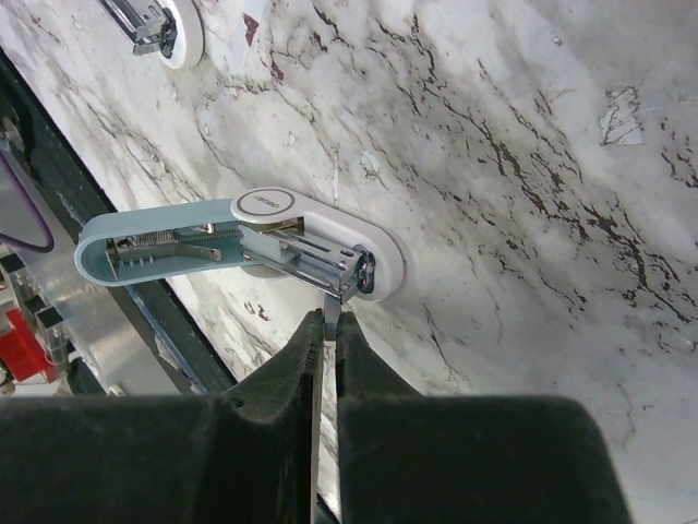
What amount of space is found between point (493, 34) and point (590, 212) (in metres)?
0.05

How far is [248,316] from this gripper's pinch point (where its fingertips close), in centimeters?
10.6

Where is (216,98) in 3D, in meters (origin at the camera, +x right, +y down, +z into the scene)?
(-0.055, -0.067, 0.171)

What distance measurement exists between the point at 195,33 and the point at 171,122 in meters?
0.06

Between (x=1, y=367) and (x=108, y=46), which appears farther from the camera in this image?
(x=1, y=367)

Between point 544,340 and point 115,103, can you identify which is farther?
point 115,103

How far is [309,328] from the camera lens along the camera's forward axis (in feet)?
0.41

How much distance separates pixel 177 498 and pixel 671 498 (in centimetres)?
14.3

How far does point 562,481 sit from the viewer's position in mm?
29

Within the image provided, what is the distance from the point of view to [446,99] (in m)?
0.11

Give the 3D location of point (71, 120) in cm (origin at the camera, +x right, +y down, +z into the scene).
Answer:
(-19.1, -9.8, 28.7)

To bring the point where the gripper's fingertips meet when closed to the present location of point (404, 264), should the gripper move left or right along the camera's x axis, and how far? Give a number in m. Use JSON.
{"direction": "right", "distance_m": 0.023}

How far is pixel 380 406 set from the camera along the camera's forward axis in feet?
0.11

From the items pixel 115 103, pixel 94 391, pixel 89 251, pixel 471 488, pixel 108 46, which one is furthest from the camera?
pixel 94 391

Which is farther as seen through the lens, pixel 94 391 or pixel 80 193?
pixel 94 391

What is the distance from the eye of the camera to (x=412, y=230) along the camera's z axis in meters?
0.14

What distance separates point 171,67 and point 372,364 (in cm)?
14.4

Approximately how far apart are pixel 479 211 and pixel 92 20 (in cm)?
21.4

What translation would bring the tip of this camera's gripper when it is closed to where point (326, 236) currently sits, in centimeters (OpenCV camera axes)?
(-0.3, -3.0, 0.4)

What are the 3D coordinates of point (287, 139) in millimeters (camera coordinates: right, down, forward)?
(-24, -45, 155)

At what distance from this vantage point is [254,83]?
15.2cm

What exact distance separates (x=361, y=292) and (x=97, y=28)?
18.8cm

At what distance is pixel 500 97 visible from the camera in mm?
100

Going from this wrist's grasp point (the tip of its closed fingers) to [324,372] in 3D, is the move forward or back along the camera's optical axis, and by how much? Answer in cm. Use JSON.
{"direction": "back", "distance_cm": 5.5}

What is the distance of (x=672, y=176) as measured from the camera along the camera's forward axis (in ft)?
0.28

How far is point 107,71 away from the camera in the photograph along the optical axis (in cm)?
22.1

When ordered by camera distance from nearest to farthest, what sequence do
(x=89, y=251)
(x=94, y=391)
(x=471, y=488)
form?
(x=471, y=488) → (x=89, y=251) → (x=94, y=391)
